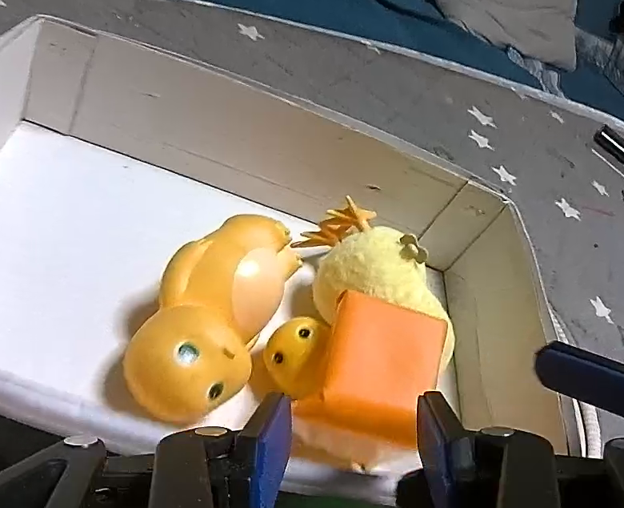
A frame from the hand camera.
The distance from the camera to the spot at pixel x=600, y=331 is 39 centimeters.
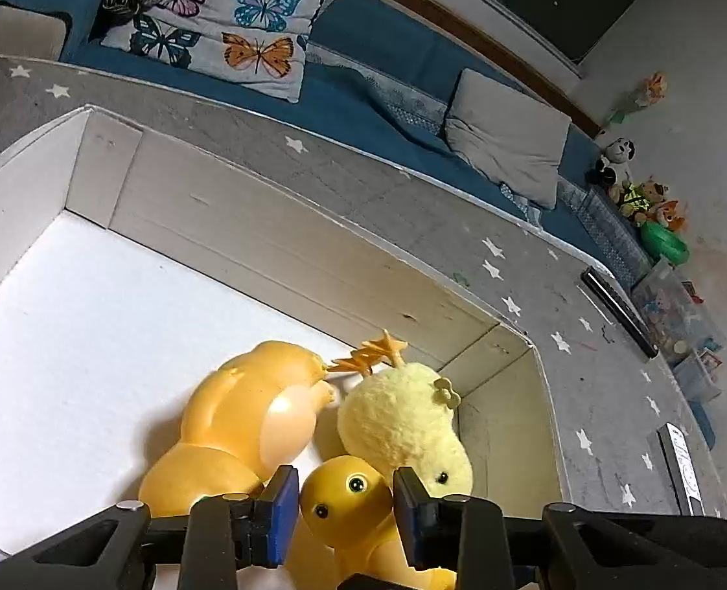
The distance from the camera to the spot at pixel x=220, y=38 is 119 centimeters.
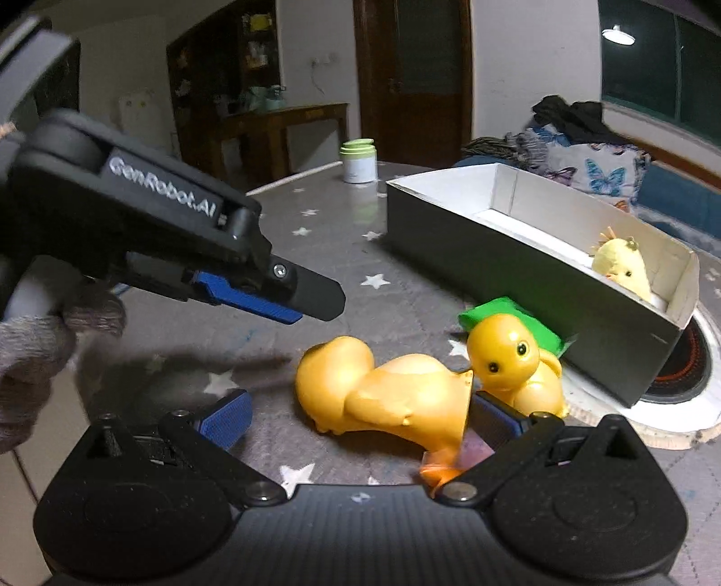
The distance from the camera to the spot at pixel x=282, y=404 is 19 centimeters.
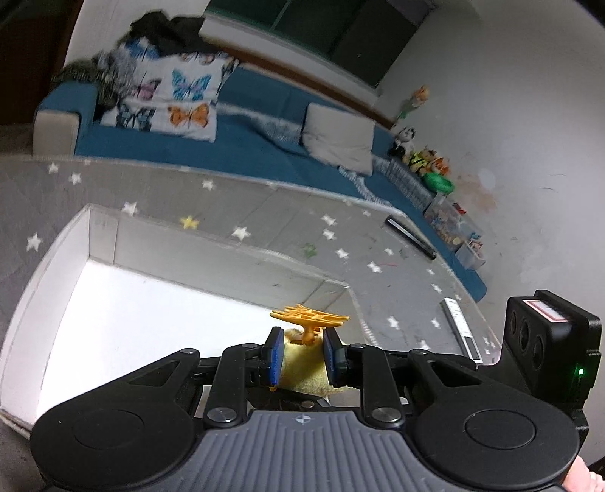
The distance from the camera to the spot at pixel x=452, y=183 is 205 centimeters.
